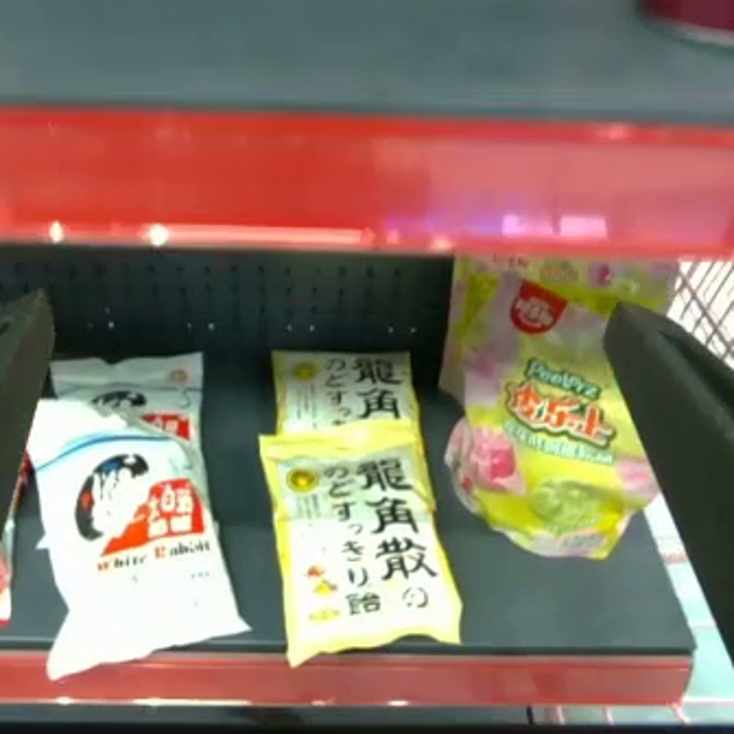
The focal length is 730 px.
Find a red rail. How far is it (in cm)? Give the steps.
Pixel: (282, 178)
Edge pixels: (279, 248), (283, 115)
Span in pixels = sqrt((283 - 279)^2 + (248 - 115)^2) = 133 px
True span ≈ 3.8 cm
Depth = focal length * true span / span in pixels = 730 * 3.8 / 133 = 20.9 cm
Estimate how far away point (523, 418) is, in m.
0.49
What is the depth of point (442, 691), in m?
0.51
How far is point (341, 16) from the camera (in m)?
0.25
